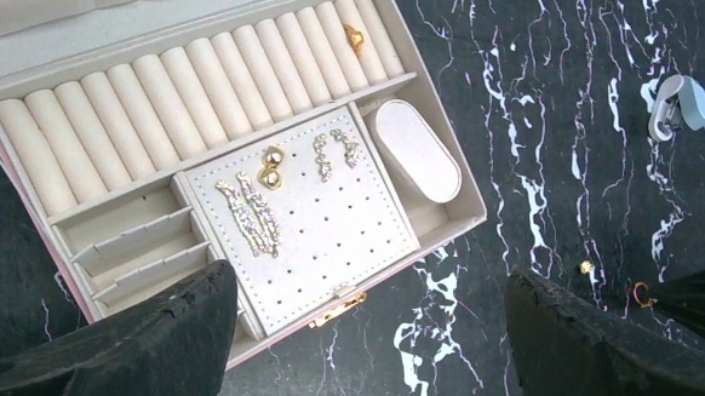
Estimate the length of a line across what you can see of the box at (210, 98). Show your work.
Actual size: about 22.9 cm
Edge pixels: (0, 161), (412, 39)
Apparent size = sqrt((412 - 0)^2 + (161 - 39)^2) = 430 px
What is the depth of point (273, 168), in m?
0.29
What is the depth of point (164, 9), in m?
0.27
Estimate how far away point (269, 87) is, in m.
0.30
